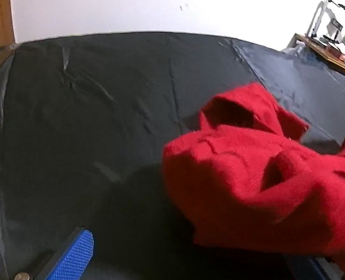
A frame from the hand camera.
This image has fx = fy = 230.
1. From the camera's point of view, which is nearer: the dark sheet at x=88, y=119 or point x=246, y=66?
The dark sheet at x=88, y=119 sits closer.
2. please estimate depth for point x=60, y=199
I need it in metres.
Somewhere near 0.180 metres.
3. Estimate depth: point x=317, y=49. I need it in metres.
Looks like 1.347 metres.
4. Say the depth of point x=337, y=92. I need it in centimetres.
I'd estimate 45.0 centimetres.
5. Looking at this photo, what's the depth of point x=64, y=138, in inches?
That's 9.1 inches.
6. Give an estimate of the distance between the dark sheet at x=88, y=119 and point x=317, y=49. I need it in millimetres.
Close to 1730 millimetres.
